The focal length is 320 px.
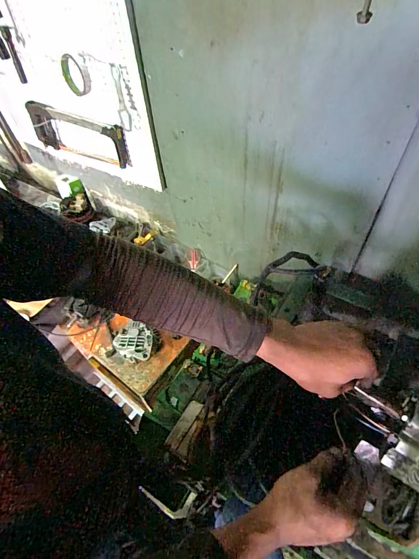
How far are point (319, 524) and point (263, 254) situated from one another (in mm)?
695

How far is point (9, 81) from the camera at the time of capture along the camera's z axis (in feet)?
3.393

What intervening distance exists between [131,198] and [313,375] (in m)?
1.030

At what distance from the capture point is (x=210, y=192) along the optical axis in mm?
894

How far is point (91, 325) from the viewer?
3.510 ft

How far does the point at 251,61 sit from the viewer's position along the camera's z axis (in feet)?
1.972

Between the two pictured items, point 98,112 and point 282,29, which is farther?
point 98,112

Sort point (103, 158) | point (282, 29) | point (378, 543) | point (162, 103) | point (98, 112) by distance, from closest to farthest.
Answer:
point (378, 543), point (282, 29), point (162, 103), point (98, 112), point (103, 158)

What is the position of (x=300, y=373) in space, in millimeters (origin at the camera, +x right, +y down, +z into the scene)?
(101, 104, 354)

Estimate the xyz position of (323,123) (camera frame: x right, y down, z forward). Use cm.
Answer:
(21.2, -28.9, 59.2)

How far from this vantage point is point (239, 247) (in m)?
0.983

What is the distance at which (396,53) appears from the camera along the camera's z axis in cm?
46.9

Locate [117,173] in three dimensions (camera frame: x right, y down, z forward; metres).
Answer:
(-0.302, -0.347, 1.048)

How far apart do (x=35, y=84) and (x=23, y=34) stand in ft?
0.501

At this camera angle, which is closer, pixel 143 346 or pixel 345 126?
pixel 345 126

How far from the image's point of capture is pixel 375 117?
539mm

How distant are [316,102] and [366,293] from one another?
43.5 centimetres

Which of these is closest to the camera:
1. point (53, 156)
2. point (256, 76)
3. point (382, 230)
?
point (256, 76)

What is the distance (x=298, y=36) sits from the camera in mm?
539

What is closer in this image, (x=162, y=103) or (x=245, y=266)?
(x=162, y=103)

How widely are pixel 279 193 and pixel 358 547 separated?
2.152ft

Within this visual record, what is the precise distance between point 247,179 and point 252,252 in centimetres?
24.7

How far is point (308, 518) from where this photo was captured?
330mm
